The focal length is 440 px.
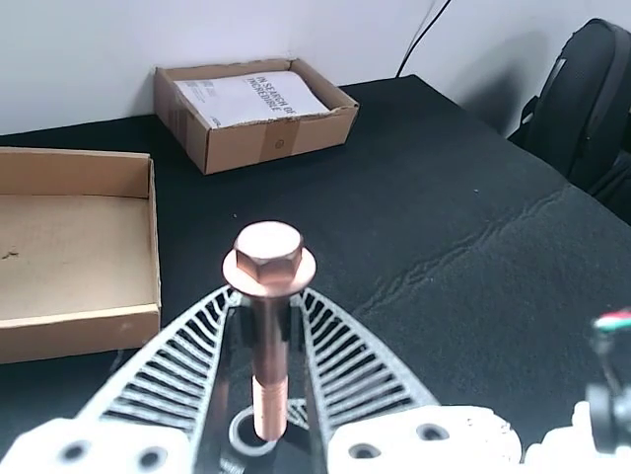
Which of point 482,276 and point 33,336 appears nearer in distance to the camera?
point 33,336

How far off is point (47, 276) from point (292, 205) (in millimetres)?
272

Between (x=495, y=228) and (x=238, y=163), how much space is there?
1.153 ft

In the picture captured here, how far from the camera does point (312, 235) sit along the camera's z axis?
50.7 cm

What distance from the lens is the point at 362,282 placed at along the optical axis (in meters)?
0.45

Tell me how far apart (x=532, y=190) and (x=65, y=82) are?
68.5 cm

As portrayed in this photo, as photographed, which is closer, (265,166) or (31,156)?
(31,156)

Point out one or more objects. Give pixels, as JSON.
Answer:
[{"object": "copper bolt", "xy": [267, 345]}]

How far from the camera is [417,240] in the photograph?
0.54m

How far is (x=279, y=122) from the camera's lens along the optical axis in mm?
581

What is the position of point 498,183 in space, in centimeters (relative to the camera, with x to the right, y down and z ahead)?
(29.7, -8.1, 72.4)

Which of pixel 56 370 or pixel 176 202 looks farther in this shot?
pixel 176 202

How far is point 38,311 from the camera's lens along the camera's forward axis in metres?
0.35

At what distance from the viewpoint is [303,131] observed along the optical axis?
0.62 meters

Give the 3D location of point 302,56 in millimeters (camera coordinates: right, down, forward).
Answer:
(-20, -274, 695)

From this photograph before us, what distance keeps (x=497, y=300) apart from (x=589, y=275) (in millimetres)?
160

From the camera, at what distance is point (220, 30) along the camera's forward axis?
0.59 m

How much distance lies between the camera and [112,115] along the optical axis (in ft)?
1.89
